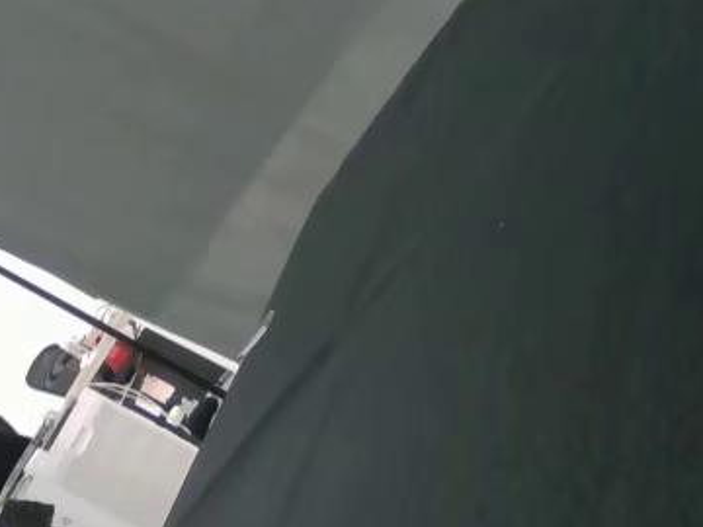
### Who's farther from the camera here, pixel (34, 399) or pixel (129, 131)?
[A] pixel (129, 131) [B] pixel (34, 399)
[B]

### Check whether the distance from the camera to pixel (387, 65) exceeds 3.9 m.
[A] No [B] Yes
[A]

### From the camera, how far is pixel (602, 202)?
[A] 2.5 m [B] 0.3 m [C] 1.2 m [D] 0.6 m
[B]

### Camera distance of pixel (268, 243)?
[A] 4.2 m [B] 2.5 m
[B]

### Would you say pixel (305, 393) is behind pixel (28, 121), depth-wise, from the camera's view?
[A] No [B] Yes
[A]

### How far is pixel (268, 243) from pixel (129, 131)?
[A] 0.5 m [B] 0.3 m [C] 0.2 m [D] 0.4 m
[D]

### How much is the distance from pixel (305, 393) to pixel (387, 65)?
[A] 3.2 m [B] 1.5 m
[B]

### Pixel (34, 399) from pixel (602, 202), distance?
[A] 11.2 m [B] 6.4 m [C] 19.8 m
[B]

